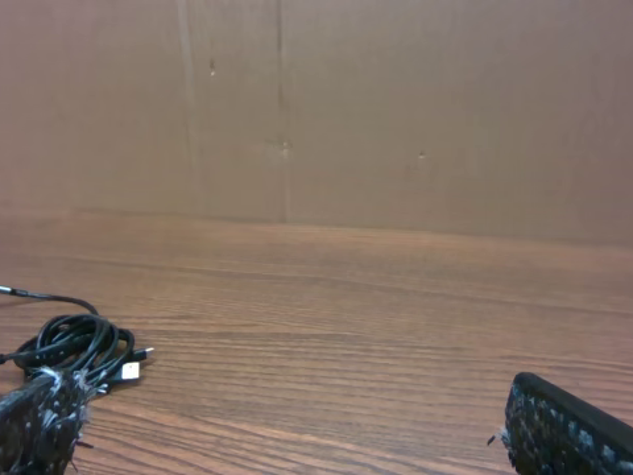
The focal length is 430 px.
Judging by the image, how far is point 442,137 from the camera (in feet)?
1.869

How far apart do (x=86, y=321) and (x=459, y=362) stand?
32.6 cm

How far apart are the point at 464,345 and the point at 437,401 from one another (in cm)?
8.1

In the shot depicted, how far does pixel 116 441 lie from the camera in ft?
0.986

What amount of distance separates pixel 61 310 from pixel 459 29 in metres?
0.558

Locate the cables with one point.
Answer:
(74,346)

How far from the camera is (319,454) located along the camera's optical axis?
29.3cm

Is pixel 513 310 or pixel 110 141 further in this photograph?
pixel 110 141

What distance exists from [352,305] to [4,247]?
0.505 meters

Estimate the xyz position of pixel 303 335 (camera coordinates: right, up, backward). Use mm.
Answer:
(-12, -94, -409)

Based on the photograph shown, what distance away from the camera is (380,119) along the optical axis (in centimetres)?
57.5

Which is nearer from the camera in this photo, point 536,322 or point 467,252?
point 536,322

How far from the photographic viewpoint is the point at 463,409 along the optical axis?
328 mm

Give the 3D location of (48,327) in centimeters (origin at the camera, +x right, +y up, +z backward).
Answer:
(-23.5, -7.9, -36.4)

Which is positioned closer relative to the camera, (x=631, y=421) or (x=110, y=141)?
(x=631, y=421)

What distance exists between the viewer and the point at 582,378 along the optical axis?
357mm

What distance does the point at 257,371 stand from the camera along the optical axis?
366 millimetres

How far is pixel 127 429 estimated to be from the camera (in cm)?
31.0
